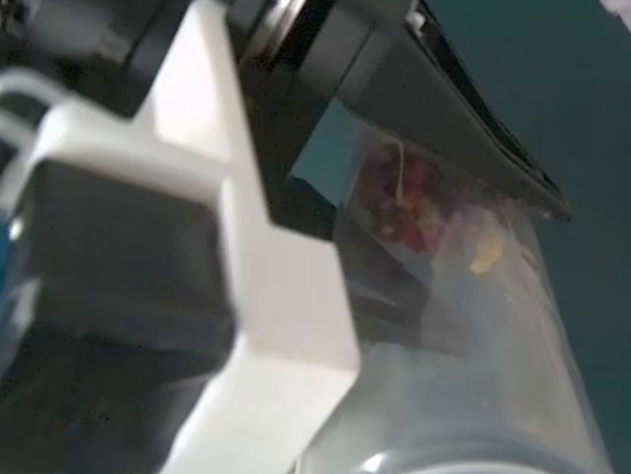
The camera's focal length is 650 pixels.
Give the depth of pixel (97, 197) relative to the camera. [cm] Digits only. 9.4
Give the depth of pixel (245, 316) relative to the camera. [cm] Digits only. 9.2
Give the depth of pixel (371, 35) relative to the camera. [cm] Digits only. 14.4
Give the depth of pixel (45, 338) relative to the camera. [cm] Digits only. 8.1
